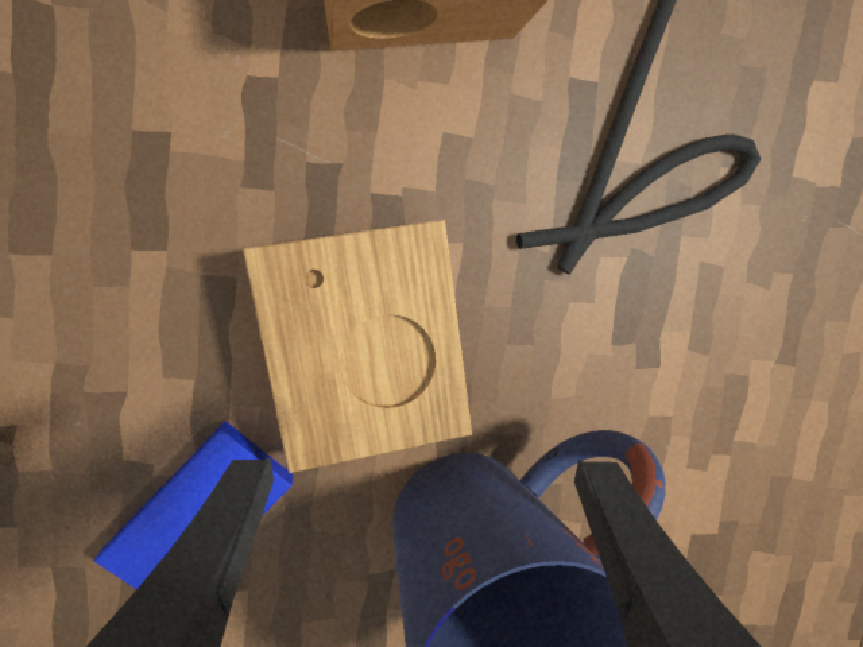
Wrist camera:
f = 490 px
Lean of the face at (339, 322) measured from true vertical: 90°
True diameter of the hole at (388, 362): 1.3 in
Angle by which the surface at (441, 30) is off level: 90°
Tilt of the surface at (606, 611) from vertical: 4°
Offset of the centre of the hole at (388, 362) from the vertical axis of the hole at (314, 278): 1.5 in
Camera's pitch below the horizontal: 75°
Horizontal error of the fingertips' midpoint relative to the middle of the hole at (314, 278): 1.5 in
